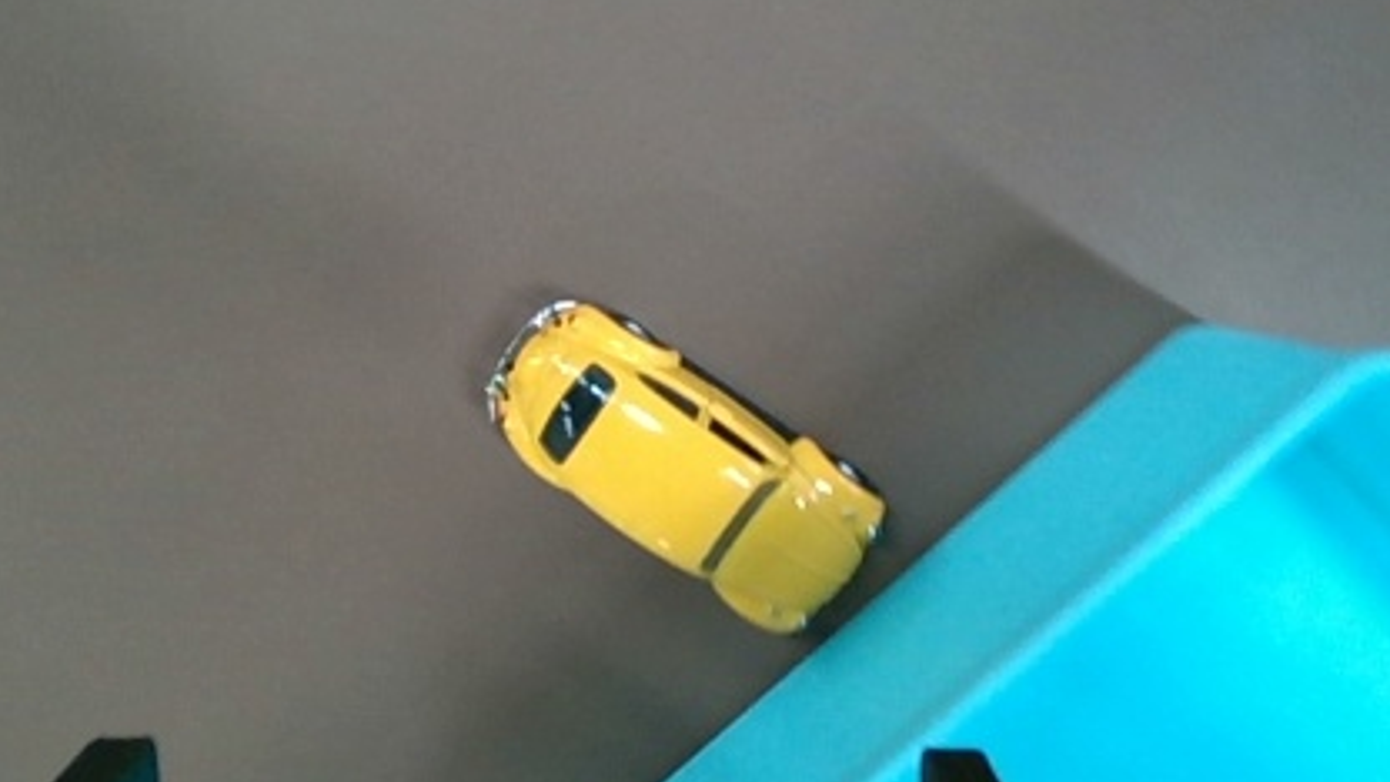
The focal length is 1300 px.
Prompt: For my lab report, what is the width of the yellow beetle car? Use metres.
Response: 0.046 meters.

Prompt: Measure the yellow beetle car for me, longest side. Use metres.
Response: 0.109 meters.

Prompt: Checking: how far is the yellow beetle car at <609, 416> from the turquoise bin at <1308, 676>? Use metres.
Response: 0.210 meters.

